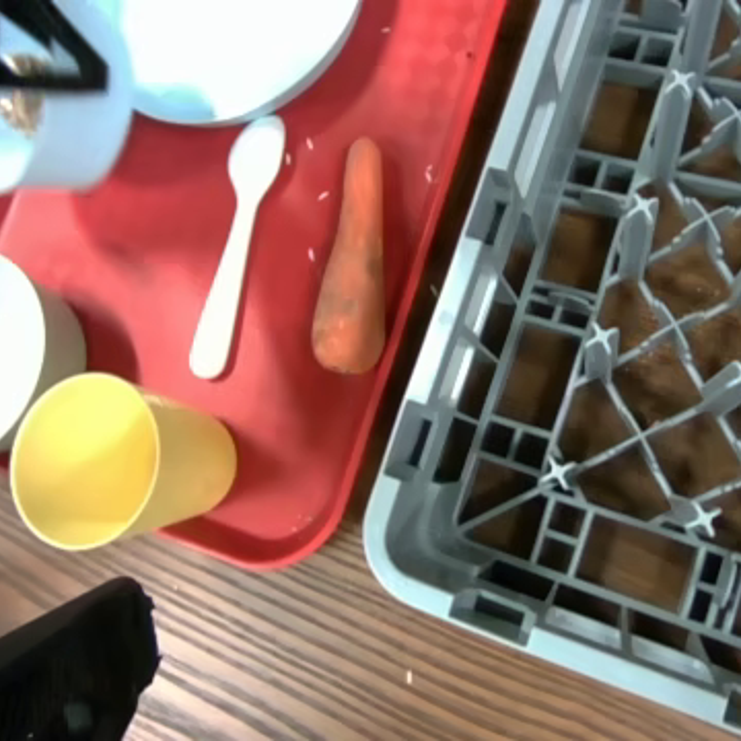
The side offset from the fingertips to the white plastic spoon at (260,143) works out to 12.2 cm left.
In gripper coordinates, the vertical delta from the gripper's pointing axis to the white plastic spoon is 3.0 cm up.
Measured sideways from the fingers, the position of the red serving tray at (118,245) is 21.4 cm left.
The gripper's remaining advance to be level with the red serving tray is 32.4 cm.
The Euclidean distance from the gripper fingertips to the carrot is 25.4 cm.
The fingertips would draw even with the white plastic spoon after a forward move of 33.2 cm.
